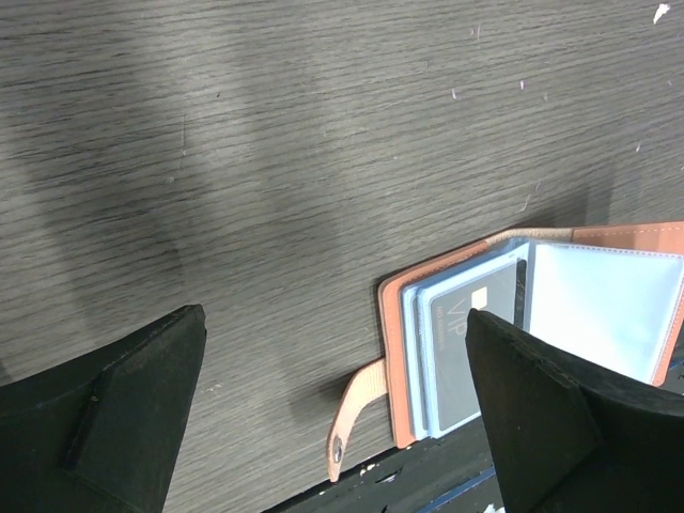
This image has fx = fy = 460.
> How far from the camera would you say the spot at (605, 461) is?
~0.070 meters
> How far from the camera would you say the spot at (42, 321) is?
~0.142 meters
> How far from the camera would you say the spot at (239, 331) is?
~0.175 meters
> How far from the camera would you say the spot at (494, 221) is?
~0.212 meters
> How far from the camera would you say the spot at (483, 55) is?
~0.175 meters
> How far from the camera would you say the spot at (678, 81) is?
~0.232 meters
